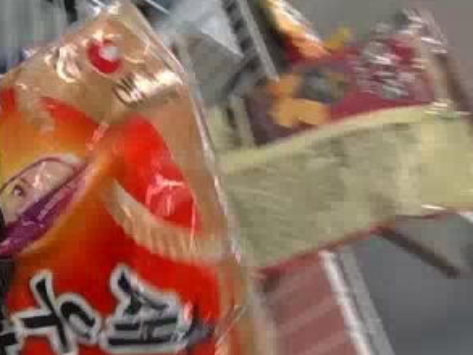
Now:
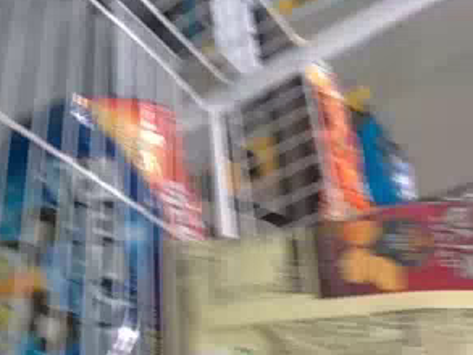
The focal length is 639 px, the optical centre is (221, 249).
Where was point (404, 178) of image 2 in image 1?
hidden
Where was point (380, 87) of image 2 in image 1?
[360, 23]
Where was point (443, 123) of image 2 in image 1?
hidden
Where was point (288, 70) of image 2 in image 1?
out of view
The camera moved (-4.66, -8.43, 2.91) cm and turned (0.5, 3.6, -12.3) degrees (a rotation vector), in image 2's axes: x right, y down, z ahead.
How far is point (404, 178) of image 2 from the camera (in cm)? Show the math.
In image 1: hidden, so can't triangulate
Depth ≈ 183.8 cm
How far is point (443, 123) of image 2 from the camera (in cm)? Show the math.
In image 1: hidden, so can't triangulate
Depth ≈ 212.0 cm
